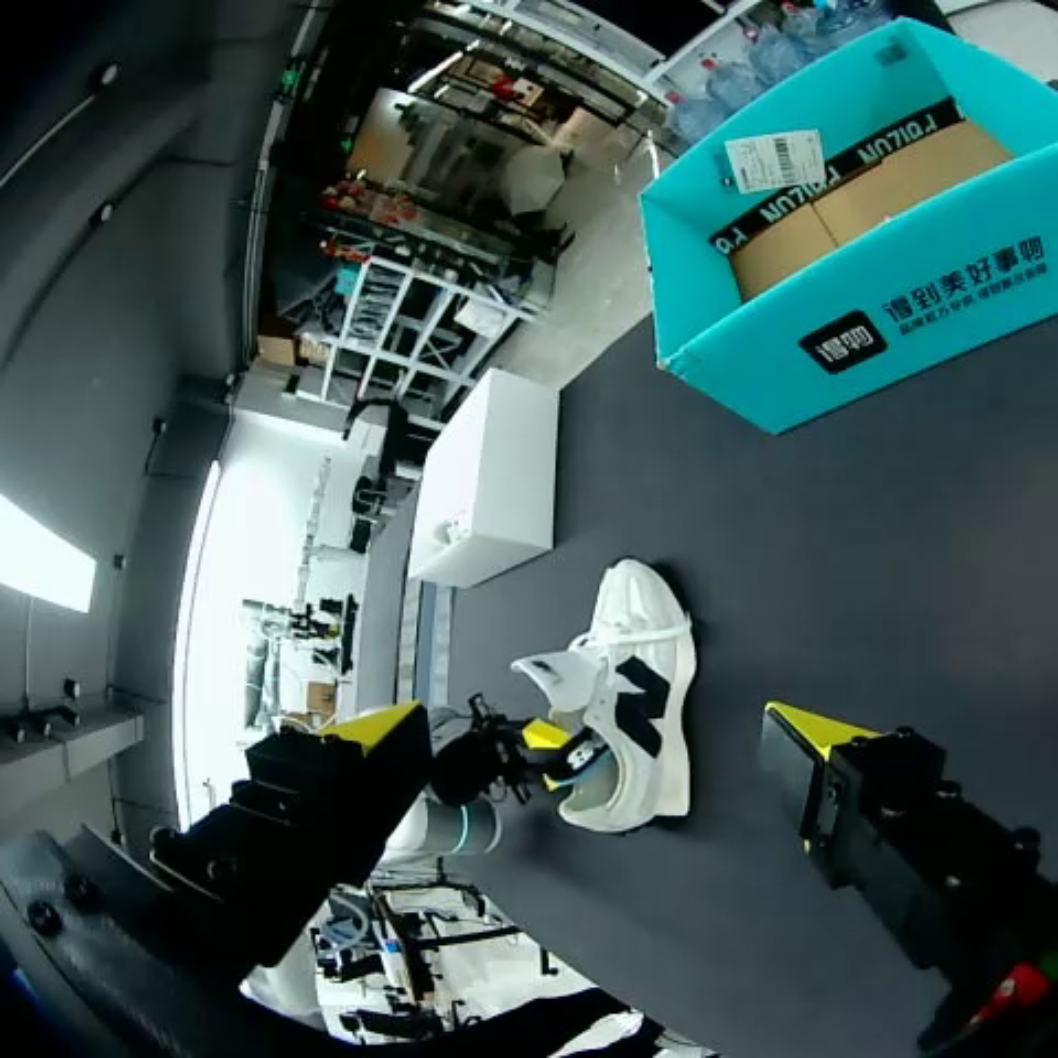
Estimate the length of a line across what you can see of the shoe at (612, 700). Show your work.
Actual size ≈ 14.8 cm
Edge pixels: (551, 721), (693, 674)
Size in the image = √((693 - 551)² + (721 - 674)²) = 150 px
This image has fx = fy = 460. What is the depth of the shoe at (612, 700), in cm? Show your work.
Depth = focal length · actual size / size in the image = 460 · 14.8 / 150 = 45.4 cm
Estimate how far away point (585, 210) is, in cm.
308.3
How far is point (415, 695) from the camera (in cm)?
129.5
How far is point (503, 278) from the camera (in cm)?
304.9
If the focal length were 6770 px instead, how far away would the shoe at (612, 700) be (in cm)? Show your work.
Depth = focal length · actual size / size in the image = 6770 · 14.8 / 150 = 668.0 cm
